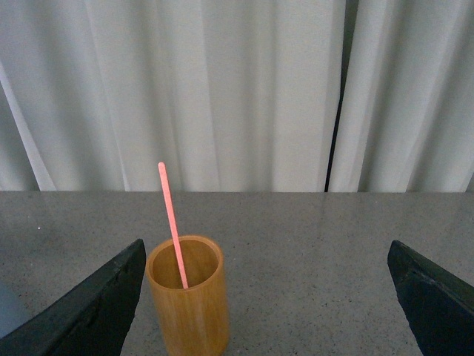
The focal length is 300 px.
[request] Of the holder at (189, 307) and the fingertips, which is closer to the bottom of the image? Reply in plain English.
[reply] The holder at (189, 307) is nearer the bottom of the image than the fingertips.
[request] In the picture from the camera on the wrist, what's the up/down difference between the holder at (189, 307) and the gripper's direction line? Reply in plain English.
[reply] To line the gripper up with the holder at (189, 307) in its own frame, it must move 17.1 centimetres down.
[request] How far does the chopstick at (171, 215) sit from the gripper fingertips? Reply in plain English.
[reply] Right now, the chopstick at (171, 215) is 22.7 centimetres from the gripper tips.
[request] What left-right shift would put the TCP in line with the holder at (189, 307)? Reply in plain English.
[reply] Laterally, the holder at (189, 307) lies away from the gripper tips by 5.4 centimetres left.
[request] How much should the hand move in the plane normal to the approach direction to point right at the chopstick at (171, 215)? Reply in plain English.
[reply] In the gripper's frame, pointing the fingers straight at the chopstick at (171, 215) calls for a shift of 7.9 centimetres left and 11.8 centimetres down.
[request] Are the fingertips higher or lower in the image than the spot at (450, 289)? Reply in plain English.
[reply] In the image, the fingertips appear higher than the spot at (450, 289).
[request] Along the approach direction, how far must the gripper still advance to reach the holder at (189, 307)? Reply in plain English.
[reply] Projected onto the approach axis, the distance from the fingertips to the holder at (189, 307) comes to 10.4 centimetres.
